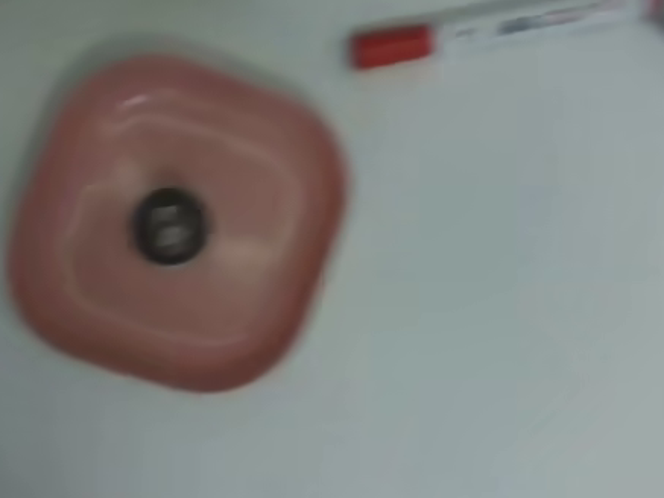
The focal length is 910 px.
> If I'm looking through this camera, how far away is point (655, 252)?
423 mm
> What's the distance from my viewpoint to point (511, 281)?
415 mm
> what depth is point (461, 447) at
407 mm
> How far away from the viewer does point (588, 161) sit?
422 mm
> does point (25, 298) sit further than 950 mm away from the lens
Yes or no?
no
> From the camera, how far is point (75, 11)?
404 mm
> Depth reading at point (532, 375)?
414 mm
